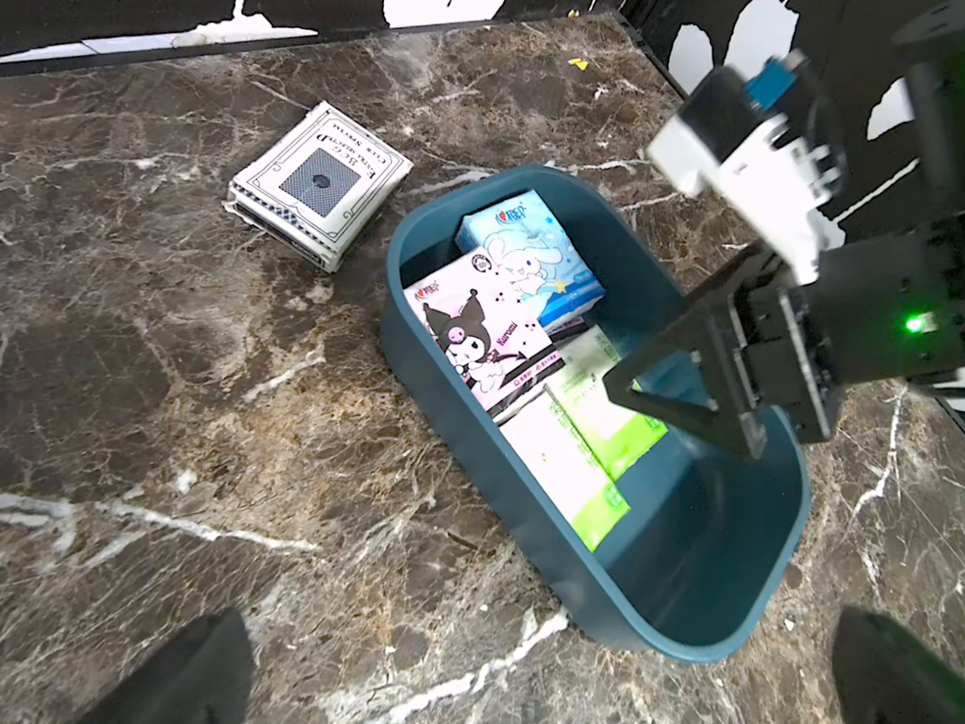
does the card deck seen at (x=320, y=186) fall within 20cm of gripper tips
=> No
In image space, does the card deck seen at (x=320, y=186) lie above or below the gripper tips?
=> Above
